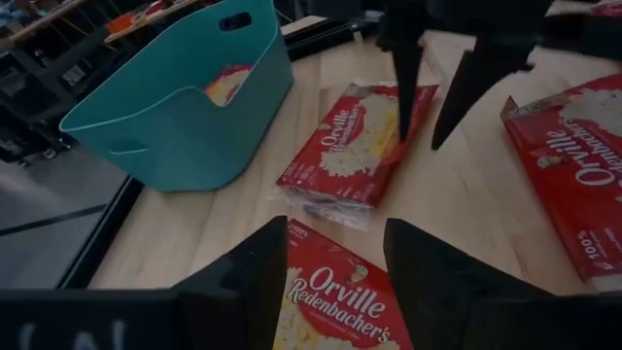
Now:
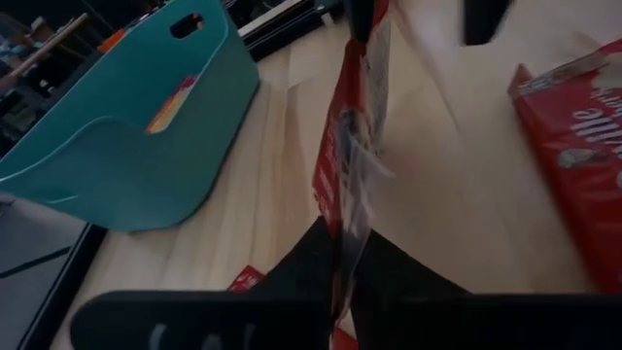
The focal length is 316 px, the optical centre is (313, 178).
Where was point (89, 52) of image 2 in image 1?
[92, 30]
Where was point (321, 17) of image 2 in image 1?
[352, 33]
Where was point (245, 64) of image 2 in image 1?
[284, 62]
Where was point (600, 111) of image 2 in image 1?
[564, 132]
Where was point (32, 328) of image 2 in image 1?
[78, 260]
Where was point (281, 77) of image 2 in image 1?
[312, 79]
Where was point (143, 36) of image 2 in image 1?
[193, 25]
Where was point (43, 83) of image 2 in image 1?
[38, 52]
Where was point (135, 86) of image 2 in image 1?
[180, 67]
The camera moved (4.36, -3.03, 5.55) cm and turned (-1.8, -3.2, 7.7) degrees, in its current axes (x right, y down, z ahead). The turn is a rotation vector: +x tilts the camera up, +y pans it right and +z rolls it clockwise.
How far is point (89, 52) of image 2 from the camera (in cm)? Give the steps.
In image 1: (92, 30)
Lens distortion: small
With the camera's turn undone = (92, 30) rotated by (1.8, 3.2, -7.7) degrees = (97, 53)
Disparity in x = 97 − 89 = 8 px, too small to triangulate
Depth by eye ≈ 323.7 cm
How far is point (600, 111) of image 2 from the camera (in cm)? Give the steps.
In image 1: (564, 132)
Lens distortion: small
With the camera's turn undone = (564, 132) rotated by (1.8, 3.2, -7.7) degrees = (586, 83)
Disparity in y = 83 − 111 = -28 px
Pixels from centre = 83 − 178 = -95 px
Depth = (focal length × move down − pixels from centre × move ahead) ÷ disparity = (316 × (-3.03) − (-95) × 5.55) ÷ (-28) = (-957.48 − (-527.25)) ÷ (-28) = -430.23 ÷ (-28) = 15.4 cm
